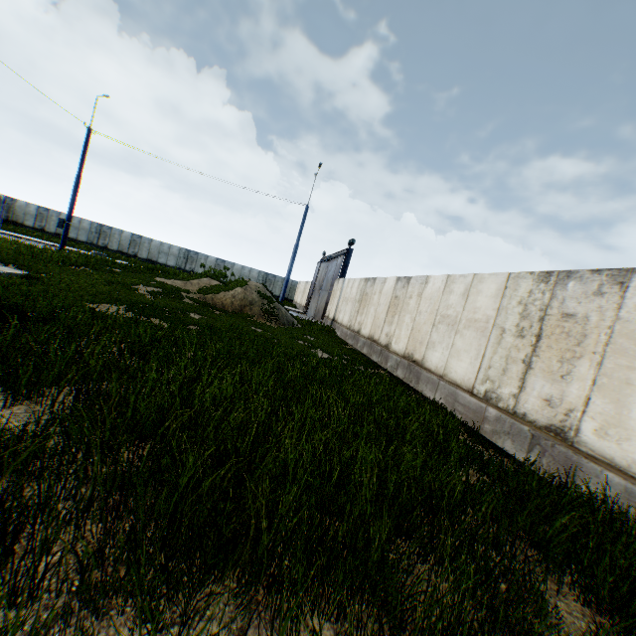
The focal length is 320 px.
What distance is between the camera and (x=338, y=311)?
68.3 ft

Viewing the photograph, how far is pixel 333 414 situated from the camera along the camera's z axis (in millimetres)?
4934

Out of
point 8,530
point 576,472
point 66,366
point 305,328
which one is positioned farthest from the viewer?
point 305,328

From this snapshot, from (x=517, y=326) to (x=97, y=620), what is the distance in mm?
7511

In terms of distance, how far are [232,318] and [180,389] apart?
33.2 ft

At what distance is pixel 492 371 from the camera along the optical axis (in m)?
7.05

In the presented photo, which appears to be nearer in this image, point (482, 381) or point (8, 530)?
point (8, 530)

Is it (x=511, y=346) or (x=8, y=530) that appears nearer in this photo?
(x=8, y=530)

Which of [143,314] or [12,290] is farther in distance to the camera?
[143,314]

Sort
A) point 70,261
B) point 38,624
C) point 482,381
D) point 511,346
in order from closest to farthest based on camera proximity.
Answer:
point 38,624 → point 511,346 → point 482,381 → point 70,261

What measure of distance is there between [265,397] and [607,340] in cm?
548

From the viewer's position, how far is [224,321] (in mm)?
12492

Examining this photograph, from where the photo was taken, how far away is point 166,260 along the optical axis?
141 ft

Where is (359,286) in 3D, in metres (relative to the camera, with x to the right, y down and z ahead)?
(2.33, -1.77, 17.94)

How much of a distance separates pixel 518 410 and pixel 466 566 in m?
4.41

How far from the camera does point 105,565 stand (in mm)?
2023

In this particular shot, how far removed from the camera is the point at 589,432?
4.89 metres

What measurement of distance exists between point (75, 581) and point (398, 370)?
10.1 meters

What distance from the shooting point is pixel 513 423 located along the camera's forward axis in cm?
616

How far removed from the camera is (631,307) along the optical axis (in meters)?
4.79

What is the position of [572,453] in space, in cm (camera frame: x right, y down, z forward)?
(401, 213, 500)

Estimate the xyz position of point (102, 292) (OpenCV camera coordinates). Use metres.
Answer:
(-6.89, -0.81, 10.18)

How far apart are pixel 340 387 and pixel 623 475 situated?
4.56 meters
